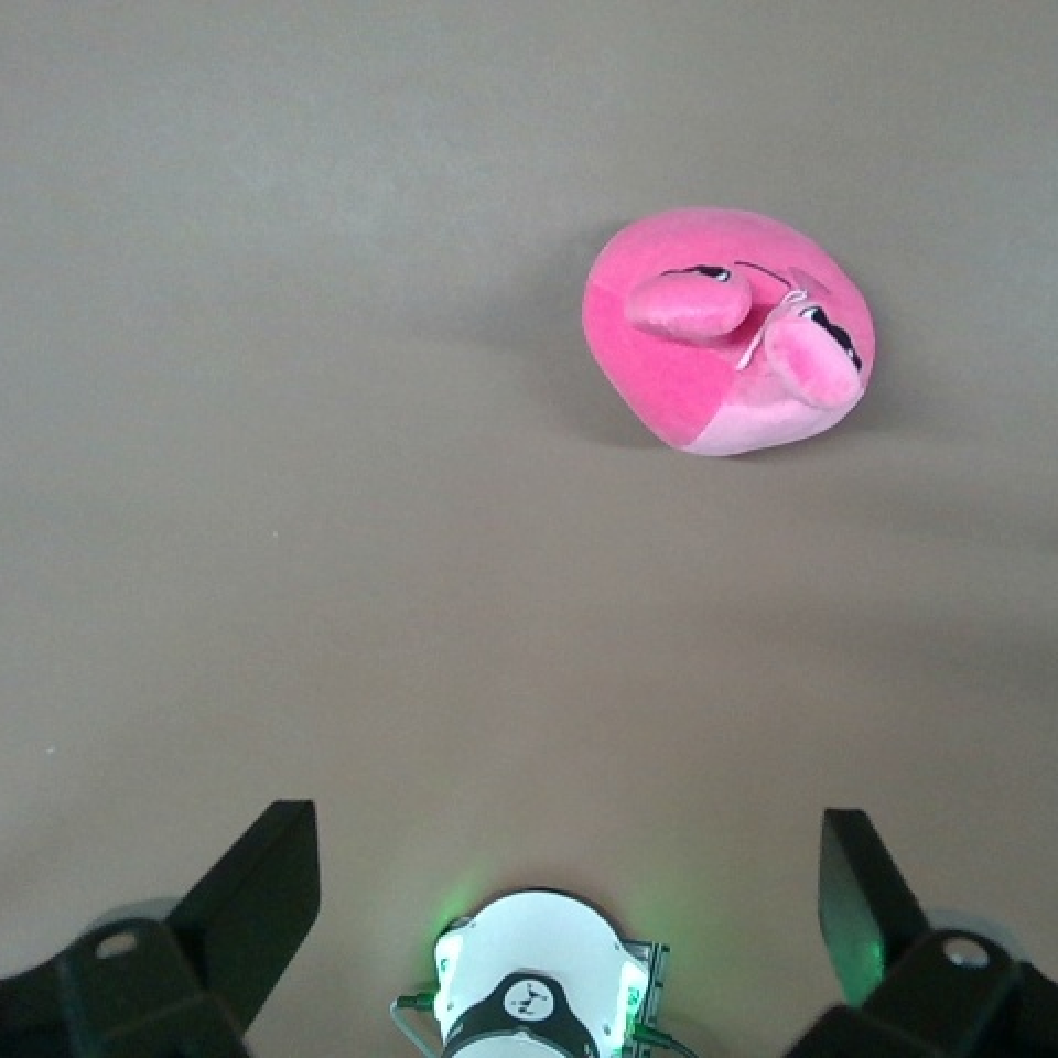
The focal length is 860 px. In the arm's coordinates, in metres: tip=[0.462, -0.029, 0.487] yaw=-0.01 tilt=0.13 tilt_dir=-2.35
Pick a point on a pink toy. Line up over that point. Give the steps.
Pink toy: pixel (728, 329)
Going straight down, the gripper lands at: (665, 511)
Offset right in the image ≈ 0.039 m
Offset up in the image ≈ 0.114 m
Image right, in the arm's axes = (cos(yaw), sin(yaw)) = (cos(-0.01), sin(-0.01)) = (1.000, -0.010)
Image up, in the arm's axes = (-sin(yaw), cos(yaw)) = (0.010, 1.000)
Move = offset right · image right + offset up · image up = 0.039 · (1.000, -0.010) + 0.114 · (0.010, 1.000) = (0.040, 0.114) m
New position = tip + move = (0.462, -0.029) + (0.040, 0.114) = (0.502, 0.085) m
Distance to move = √(0.040² + 0.114²) = 0.121 m
Already lined up (within 0.02 m)? 0.121 ≥ 0.02, so no
